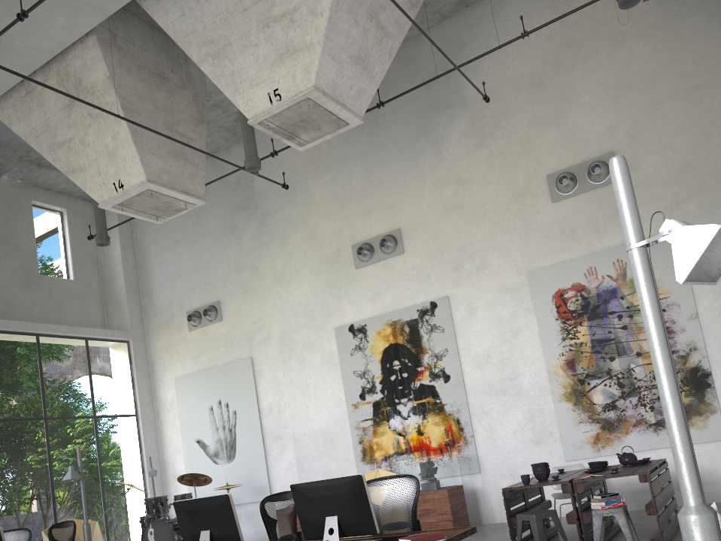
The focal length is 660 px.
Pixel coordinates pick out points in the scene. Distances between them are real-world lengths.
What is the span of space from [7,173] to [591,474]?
13.4 metres

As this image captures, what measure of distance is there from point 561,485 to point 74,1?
28.2 ft

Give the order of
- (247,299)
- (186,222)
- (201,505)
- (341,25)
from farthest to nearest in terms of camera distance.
(186,222) → (247,299) → (341,25) → (201,505)

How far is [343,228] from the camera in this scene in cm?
1264

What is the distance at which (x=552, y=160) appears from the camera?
10.7m

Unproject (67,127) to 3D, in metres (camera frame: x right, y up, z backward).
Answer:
(-4.44, 2.14, -10.44)

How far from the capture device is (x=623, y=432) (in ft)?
31.0

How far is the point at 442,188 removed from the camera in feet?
38.3

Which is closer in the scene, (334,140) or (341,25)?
(341,25)

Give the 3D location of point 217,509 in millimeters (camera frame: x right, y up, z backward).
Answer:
(-1245, -2062, -5513)

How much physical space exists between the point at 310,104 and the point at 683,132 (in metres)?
5.33

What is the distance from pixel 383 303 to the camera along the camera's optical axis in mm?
11923

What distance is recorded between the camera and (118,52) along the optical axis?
10201 millimetres

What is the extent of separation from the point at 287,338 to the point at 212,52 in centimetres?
563

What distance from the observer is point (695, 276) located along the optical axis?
13829 millimetres

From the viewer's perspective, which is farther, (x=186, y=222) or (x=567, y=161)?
(x=186, y=222)

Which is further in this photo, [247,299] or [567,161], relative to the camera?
[247,299]

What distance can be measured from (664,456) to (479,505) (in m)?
2.95

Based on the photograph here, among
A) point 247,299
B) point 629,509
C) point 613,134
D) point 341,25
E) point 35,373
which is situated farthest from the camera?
point 35,373

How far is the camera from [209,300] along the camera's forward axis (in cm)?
1479

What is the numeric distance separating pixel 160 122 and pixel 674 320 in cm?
816

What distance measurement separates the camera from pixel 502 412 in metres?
10.4

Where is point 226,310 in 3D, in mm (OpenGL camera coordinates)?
(-2928, -883, -14478)
